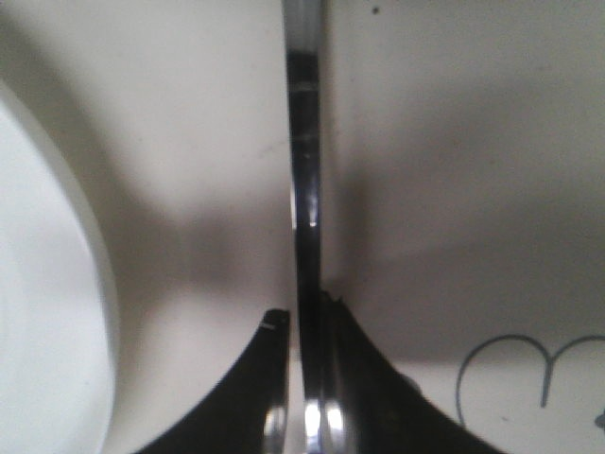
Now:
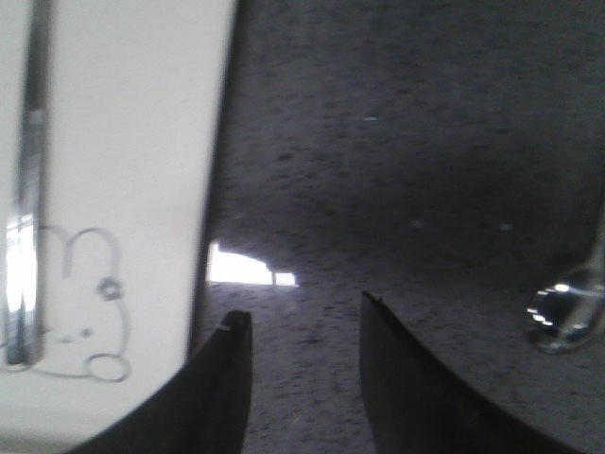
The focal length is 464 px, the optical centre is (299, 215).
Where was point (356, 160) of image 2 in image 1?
out of view
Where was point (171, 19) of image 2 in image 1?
out of view
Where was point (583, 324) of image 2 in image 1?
out of view
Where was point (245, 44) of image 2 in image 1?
out of view
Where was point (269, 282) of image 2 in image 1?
out of view
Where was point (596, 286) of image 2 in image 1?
out of view
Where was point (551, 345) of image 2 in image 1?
out of view
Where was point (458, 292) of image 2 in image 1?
out of view
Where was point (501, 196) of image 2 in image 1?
out of view
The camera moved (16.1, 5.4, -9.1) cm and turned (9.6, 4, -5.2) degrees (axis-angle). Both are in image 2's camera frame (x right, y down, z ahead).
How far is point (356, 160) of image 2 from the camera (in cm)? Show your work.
In image 1: out of view, so can't triangulate
Estimated depth: about 21.0 cm
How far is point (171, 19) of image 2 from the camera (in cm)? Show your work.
In image 1: out of view, so can't triangulate
Estimated depth: about 20.3 cm
